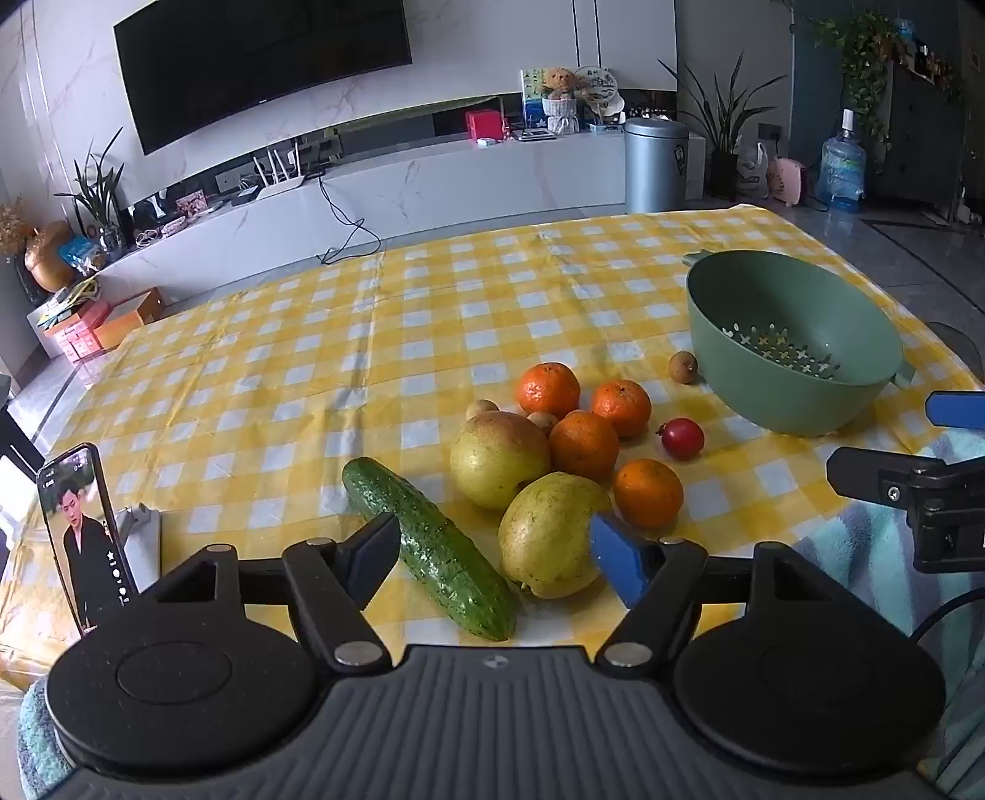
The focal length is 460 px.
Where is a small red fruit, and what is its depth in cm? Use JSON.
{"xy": [682, 439], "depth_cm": 29.8}
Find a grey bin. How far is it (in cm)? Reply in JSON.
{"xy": [656, 164], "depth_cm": 144.0}
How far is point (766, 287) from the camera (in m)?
0.38
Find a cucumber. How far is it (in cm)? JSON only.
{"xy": [431, 548], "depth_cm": 24.3}
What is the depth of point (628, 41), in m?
1.47
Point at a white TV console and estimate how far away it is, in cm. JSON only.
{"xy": [394, 197], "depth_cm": 161.1}
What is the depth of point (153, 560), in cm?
27.5
